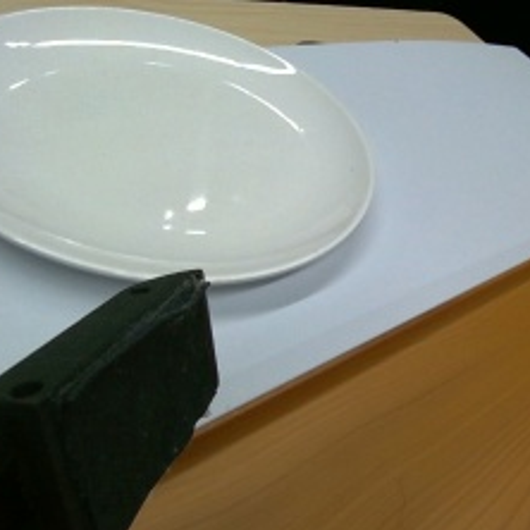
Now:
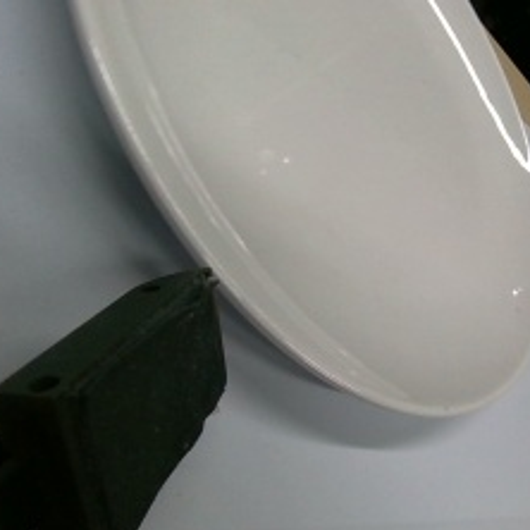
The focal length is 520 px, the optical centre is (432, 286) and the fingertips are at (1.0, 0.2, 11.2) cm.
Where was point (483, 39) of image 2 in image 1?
[182, 23]
